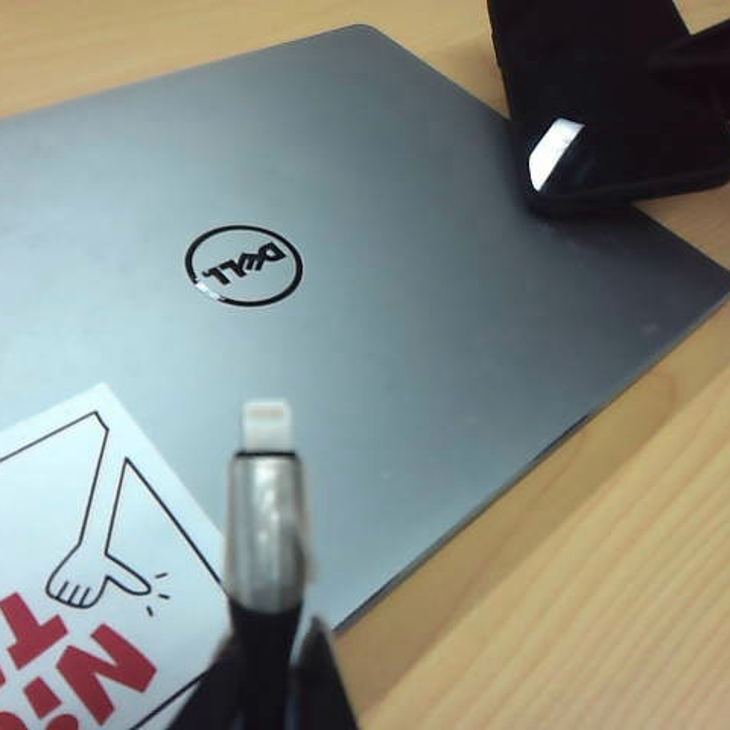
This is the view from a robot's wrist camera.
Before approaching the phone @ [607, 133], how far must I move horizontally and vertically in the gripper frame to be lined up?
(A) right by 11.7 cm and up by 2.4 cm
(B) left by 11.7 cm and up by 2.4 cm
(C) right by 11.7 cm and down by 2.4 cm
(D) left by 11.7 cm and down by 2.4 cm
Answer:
A
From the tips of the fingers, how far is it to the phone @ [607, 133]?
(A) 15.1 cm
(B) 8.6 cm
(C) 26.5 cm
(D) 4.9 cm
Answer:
C
